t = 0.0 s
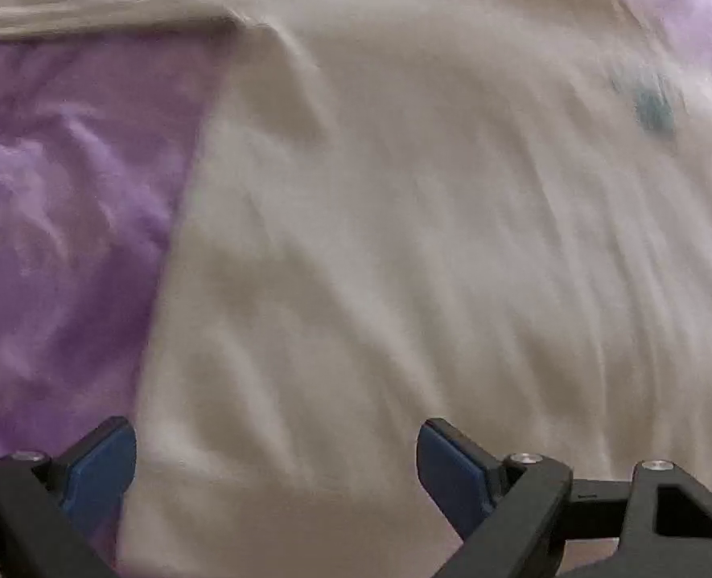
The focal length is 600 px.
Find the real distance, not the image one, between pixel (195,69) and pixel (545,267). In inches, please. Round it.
10
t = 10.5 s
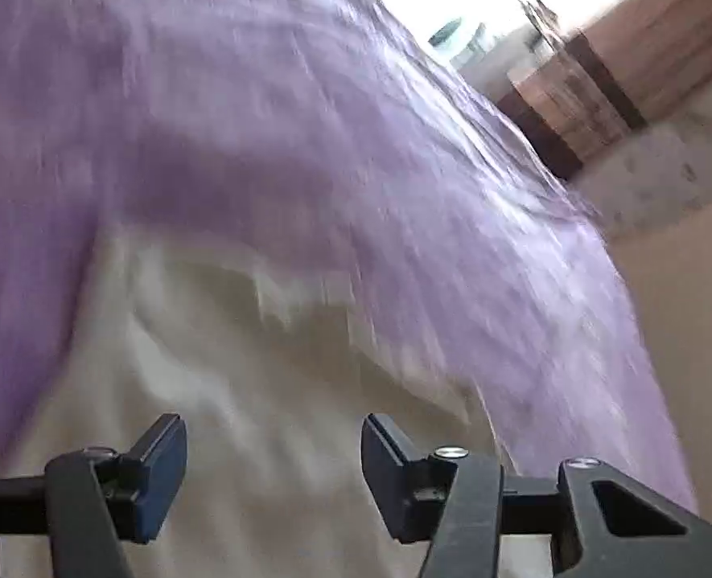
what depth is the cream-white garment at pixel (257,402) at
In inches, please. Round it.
13
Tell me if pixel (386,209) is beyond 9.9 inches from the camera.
yes
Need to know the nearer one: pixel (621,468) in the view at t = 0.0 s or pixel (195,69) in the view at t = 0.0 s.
pixel (621,468) in the view at t = 0.0 s
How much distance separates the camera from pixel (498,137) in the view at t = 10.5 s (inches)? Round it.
52
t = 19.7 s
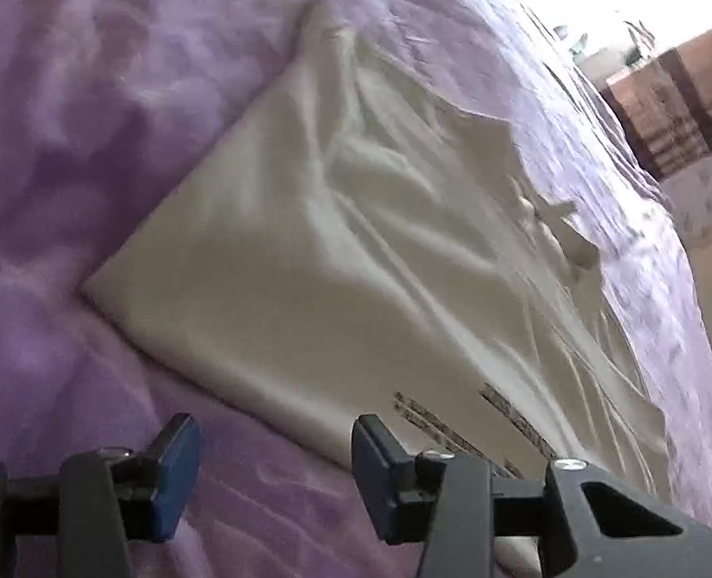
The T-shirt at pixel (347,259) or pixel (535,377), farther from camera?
pixel (535,377)
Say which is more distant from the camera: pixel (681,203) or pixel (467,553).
pixel (681,203)
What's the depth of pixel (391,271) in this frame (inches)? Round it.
9
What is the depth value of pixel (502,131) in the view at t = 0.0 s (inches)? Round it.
16
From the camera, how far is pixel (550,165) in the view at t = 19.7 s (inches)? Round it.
25
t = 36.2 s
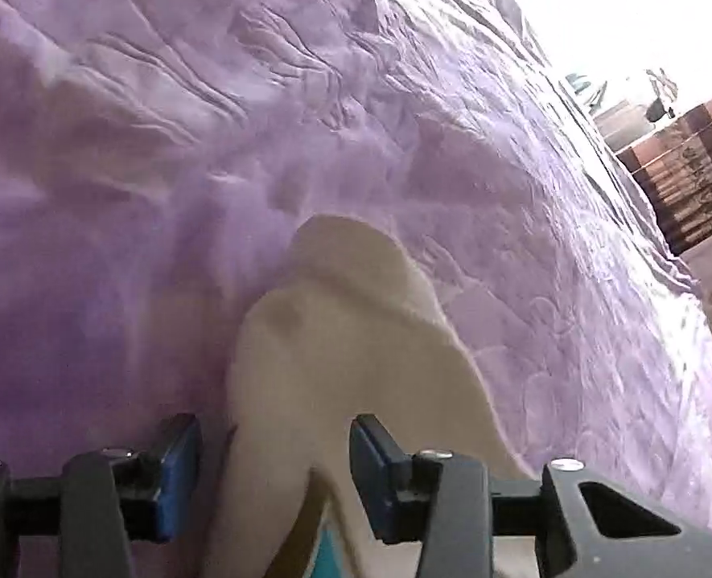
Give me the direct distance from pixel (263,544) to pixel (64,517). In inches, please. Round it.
3
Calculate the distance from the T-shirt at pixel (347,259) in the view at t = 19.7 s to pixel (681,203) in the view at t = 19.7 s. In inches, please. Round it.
91
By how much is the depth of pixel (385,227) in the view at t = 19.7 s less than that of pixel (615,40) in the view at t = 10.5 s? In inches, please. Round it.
62
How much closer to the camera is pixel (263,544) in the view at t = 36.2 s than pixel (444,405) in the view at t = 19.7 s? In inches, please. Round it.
3
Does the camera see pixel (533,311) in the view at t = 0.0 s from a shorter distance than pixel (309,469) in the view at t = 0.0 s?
no
